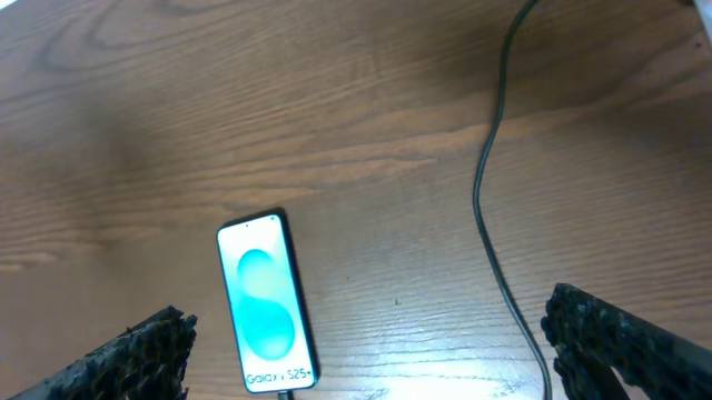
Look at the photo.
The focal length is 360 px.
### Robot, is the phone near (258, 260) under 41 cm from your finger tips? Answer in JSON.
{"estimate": true}

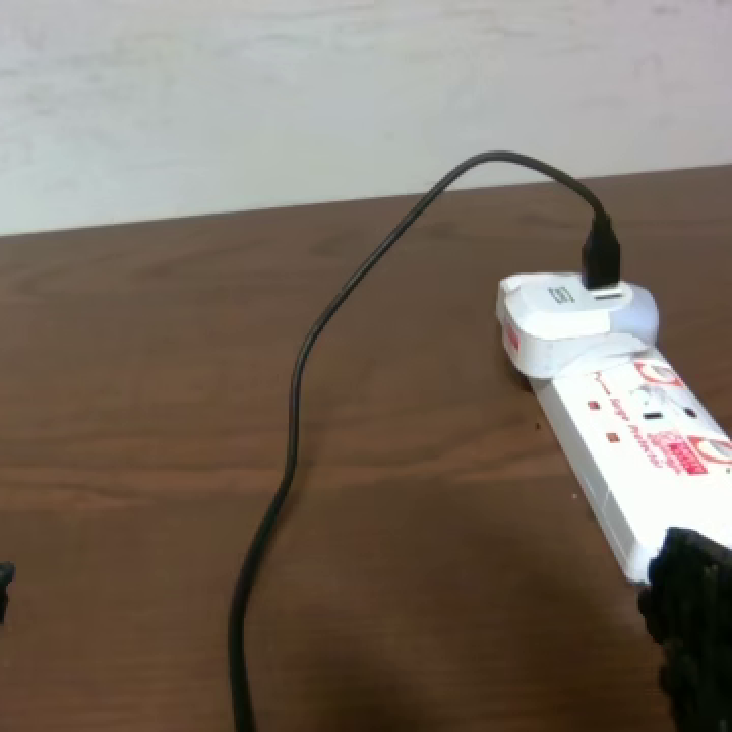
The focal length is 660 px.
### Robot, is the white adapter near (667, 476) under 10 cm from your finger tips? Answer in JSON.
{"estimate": false}

